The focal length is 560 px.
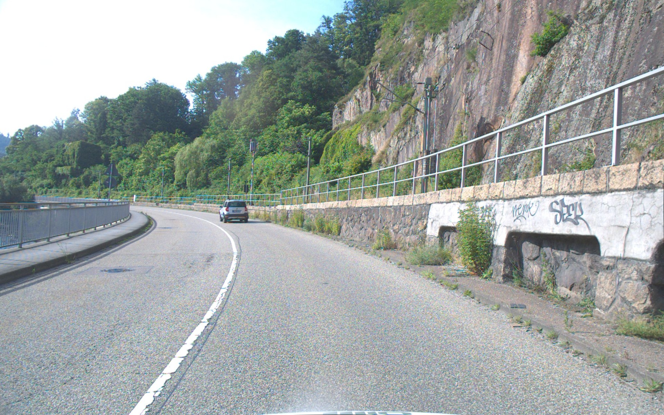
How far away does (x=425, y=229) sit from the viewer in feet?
50.6

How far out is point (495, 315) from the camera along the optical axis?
7814 millimetres

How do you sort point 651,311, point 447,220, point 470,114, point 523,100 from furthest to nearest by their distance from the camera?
point 470,114
point 523,100
point 447,220
point 651,311

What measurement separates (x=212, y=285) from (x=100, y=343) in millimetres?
4520

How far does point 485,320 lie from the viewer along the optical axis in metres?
7.55

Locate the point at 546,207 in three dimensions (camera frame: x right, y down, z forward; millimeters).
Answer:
(3355, 52, 8942)

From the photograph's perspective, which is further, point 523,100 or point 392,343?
point 523,100

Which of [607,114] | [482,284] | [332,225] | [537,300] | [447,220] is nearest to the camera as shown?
[537,300]

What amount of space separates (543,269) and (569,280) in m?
0.80

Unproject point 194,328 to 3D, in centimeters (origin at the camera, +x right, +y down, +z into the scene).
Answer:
(-181, 150, 709)

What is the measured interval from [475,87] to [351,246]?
59.0ft

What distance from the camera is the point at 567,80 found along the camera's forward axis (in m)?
25.5

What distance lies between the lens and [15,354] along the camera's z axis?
5.94 m

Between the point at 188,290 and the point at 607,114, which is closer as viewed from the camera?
the point at 188,290

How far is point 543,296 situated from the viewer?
8813 millimetres

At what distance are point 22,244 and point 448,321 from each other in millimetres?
13147

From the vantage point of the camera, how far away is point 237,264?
14.7 metres

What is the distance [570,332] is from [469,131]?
29.2 meters

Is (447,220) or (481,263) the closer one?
(481,263)

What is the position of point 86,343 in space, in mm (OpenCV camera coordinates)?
(-2882, 1528, 6409)

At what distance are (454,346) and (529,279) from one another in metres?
4.04

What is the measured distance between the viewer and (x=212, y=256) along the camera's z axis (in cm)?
1677

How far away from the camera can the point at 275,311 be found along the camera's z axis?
26.3 ft
